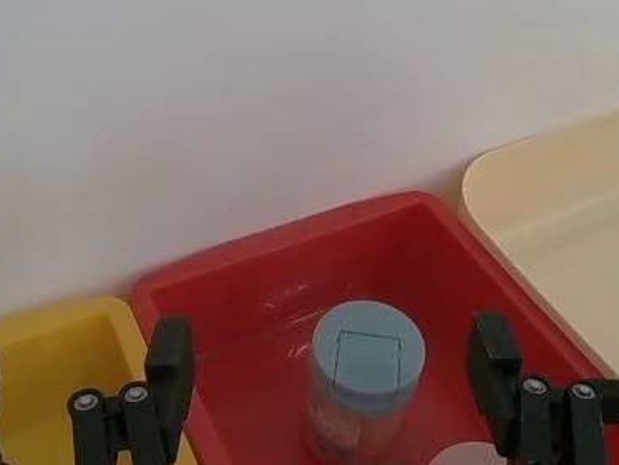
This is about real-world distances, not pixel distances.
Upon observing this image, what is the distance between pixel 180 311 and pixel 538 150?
245mm

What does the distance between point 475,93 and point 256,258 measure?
151 millimetres

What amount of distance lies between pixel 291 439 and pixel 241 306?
0.076 meters

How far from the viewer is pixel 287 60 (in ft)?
0.956

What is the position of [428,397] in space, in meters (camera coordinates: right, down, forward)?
(0.067, 0.093, 0.361)

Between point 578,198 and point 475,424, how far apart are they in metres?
0.205

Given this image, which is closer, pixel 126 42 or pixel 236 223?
pixel 126 42

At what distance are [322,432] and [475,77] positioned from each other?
0.664ft

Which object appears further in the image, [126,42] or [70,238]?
[70,238]

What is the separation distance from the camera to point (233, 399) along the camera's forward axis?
35.3 cm

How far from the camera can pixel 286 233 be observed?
352 mm

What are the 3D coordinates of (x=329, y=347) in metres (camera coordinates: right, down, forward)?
(0.009, 0.050, 0.282)

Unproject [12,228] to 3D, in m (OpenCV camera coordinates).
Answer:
(-0.126, -0.001, 0.280)

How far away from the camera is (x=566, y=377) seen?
30.0cm

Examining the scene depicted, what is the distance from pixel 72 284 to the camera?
0.314 metres

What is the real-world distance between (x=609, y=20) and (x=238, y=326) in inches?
10.82

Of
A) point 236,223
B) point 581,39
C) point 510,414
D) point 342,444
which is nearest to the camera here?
point 510,414

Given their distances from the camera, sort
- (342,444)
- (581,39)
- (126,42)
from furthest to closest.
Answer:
(581,39)
(342,444)
(126,42)

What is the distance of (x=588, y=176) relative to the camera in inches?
18.18

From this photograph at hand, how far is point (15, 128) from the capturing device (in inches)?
9.98

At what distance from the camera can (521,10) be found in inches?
13.36

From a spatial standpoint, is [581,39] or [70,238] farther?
[581,39]

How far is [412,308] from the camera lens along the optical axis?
0.402 metres
